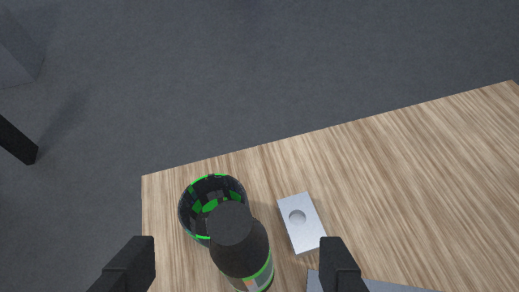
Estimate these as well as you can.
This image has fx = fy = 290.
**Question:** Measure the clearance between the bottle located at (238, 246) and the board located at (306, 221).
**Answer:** 23 mm

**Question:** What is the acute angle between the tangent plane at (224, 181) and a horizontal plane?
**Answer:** 89 degrees

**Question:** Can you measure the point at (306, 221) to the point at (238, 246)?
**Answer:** 134 mm

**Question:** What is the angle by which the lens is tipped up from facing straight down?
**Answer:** 37 degrees

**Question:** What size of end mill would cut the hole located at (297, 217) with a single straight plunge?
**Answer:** 18 mm

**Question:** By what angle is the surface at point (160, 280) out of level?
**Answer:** 0 degrees

